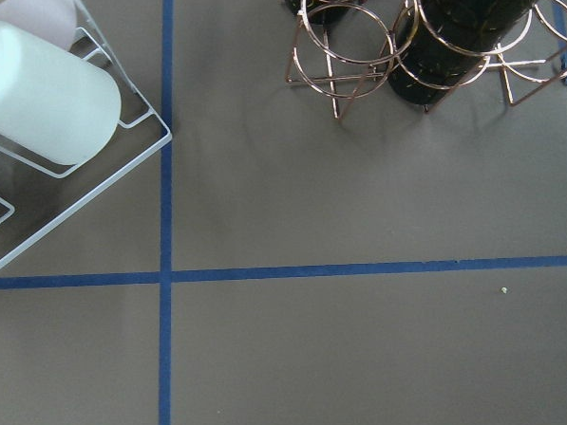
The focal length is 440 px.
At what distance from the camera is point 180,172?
0.401 metres

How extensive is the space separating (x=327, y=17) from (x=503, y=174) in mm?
227

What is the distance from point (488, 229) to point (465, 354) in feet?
0.384

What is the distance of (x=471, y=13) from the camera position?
306mm

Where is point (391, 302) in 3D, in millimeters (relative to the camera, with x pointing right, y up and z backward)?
(98, -81, -400)

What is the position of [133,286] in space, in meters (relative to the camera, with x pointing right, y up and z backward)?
(-0.131, -0.064, -0.383)

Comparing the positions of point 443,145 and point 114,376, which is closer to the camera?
point 114,376

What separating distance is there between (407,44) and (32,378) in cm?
41.1

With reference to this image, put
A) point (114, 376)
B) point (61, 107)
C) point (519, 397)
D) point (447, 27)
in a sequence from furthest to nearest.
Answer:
point (519, 397)
point (114, 376)
point (447, 27)
point (61, 107)

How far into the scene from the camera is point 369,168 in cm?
41.6

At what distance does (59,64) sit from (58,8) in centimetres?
4.1

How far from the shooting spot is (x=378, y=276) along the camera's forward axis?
40.2cm

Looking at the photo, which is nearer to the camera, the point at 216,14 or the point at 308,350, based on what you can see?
the point at 308,350

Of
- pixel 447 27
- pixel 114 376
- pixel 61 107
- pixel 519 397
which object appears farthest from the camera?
pixel 519 397

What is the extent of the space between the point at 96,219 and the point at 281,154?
0.176 m

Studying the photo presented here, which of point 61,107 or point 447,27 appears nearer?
point 61,107

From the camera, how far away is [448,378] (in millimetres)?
394

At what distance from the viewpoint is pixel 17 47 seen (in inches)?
9.23

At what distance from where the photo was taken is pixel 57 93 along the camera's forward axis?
258 millimetres

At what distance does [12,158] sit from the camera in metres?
0.389

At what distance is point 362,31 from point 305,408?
356mm

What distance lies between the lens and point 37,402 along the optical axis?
14.26 inches

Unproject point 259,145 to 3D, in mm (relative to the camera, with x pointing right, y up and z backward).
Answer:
(-22, 62, -411)
